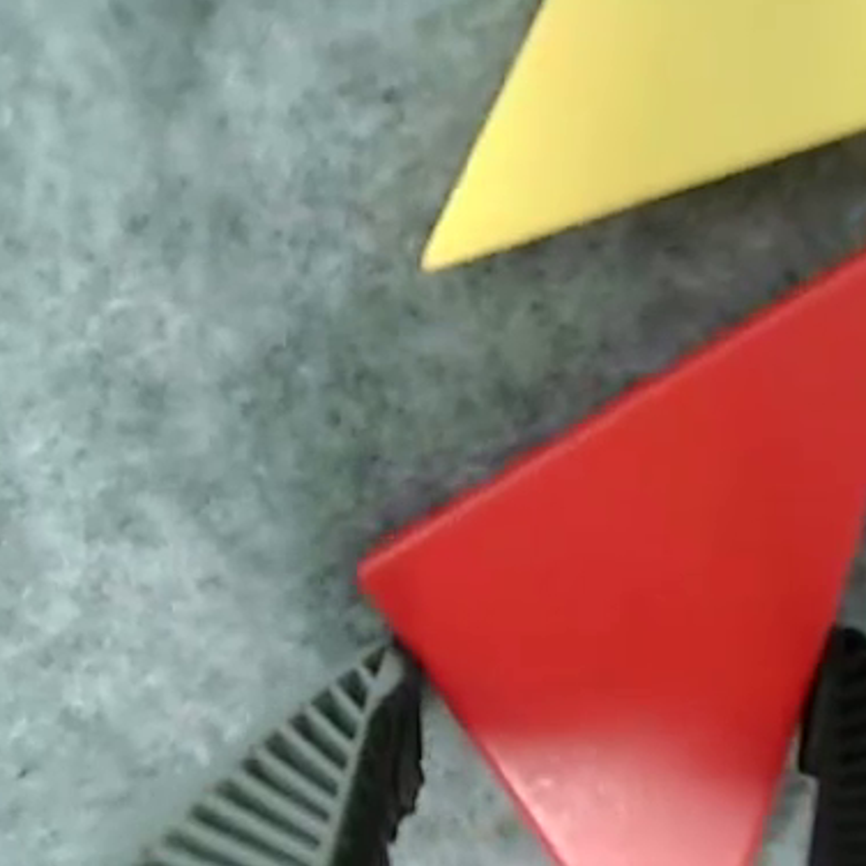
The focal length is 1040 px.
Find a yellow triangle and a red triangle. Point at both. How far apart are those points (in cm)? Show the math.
Yellow triangle: pixel (662, 81), depth: about 10.9 cm
Red triangle: pixel (620, 606), depth: about 11.7 cm
Gap in the image plane: about 5.5 cm
Depth gap = 11.7 - 10.9 = 0.8 cm
Distance = sqrt(gap in the image plane^2 + depth gap^2) = sqrt(5.5^2 + 0.8^2) = 5.6 cm
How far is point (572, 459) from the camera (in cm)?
11.3
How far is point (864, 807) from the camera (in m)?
0.097
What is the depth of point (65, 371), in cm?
12.5
